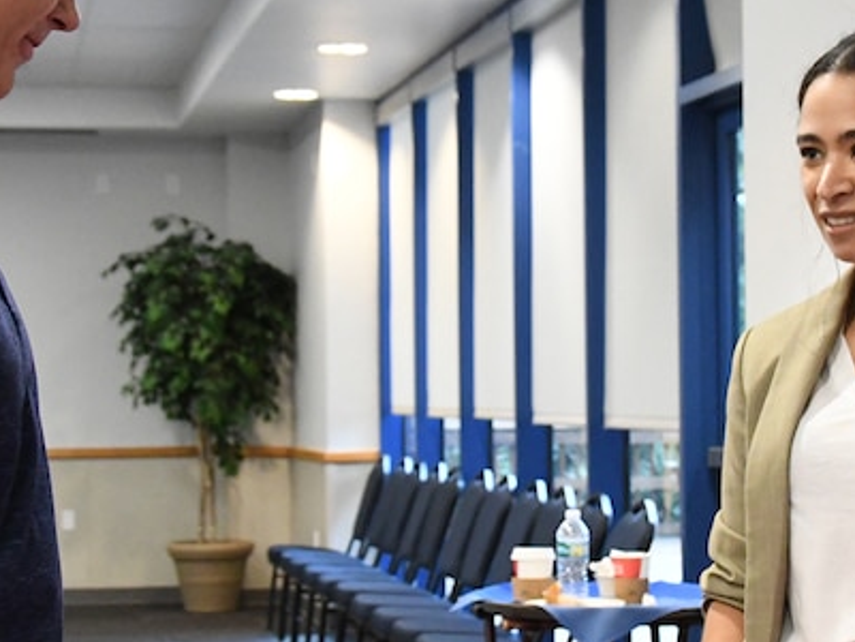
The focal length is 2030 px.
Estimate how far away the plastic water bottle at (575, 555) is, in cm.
603.5
